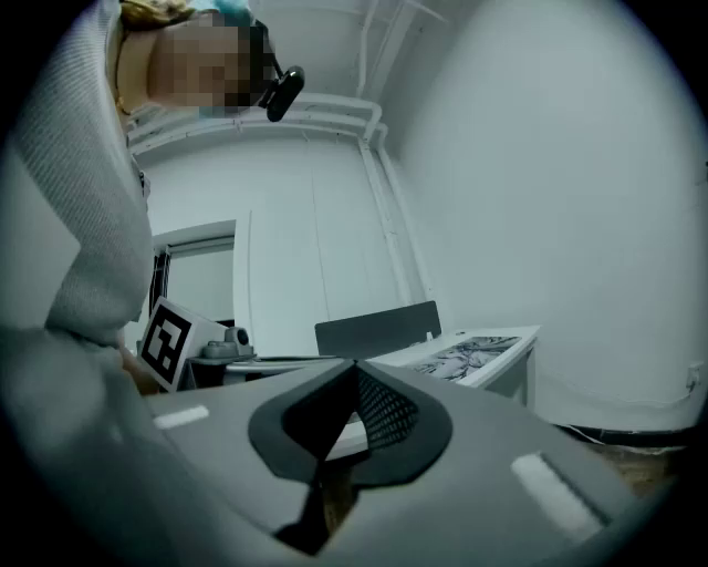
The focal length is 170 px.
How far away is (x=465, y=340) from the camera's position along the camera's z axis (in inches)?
31.39

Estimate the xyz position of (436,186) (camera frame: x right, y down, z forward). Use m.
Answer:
(0.665, -0.763, 1.204)

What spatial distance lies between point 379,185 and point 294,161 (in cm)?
79.2

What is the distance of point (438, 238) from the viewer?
127.8 centimetres

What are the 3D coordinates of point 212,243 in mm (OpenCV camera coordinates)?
(-1131, -281, 1067)

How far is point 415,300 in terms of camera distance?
1.174m

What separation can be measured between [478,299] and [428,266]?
46.5 centimetres

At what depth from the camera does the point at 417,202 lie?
4.756 ft

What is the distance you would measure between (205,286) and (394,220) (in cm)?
156.8

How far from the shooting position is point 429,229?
4.461 feet

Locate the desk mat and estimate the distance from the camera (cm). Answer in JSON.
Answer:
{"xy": [470, 356], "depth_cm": 56.5}

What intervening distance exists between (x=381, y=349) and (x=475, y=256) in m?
0.869

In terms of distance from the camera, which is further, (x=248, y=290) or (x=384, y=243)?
(x=384, y=243)

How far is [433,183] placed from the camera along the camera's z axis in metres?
1.228

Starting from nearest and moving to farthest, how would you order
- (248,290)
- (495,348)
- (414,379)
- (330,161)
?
(414,379), (495,348), (248,290), (330,161)

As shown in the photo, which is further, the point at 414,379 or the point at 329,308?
the point at 329,308

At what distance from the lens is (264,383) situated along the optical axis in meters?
0.068

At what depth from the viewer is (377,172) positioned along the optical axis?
4.738ft
